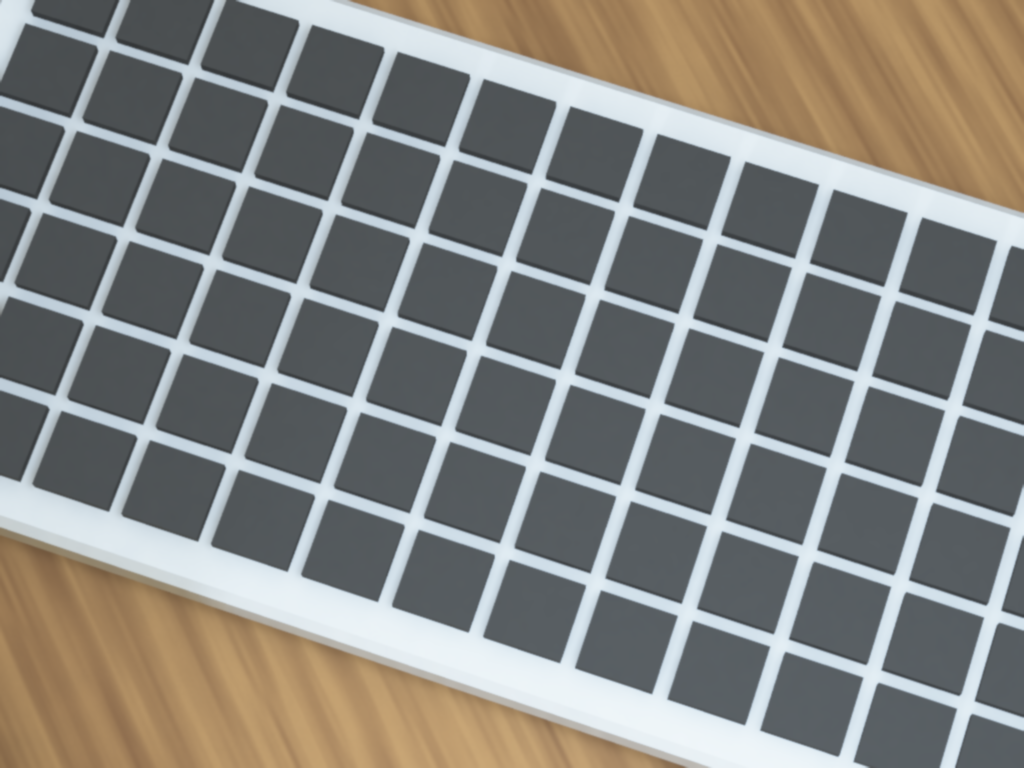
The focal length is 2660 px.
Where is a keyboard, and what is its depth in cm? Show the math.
Pixel: (515, 380)
Opposite edges: (419, 676), (606, 82)
Apparent size = √((606 − 419)² + (676 − 82)²) = 623 px
Real size ≈ 13.0 cm
Depth = focal length × real size / apparent size = 2660 × 13.0 / 623 = 55.5 cm
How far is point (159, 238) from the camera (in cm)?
54.5
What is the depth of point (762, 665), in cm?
51.8
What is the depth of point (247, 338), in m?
0.537
